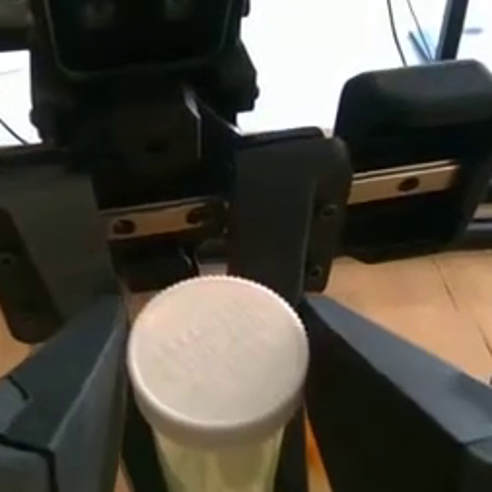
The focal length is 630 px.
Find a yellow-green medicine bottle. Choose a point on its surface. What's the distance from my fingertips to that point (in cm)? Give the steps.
Where the fingertips would meet: at (223, 319), depth: about 10.9 cm
Yellow-green medicine bottle: at (216, 343), depth: about 9.3 cm
Forward = object depth - fingertip depth = 9.3 - 10.9 = -1.6 cm
Right of the fingertips: about -0.3 cm
Down from the fingertips: about 0.1 cm
Distance = sqrt(forward^2 + right^2 + down^2) = sqrt((-1.6)^2 + (-0.3)^2 + 0.1^2) = 1.6 cm
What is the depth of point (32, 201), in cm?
15.4
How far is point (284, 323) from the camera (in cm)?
9.5
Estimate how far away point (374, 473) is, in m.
0.077
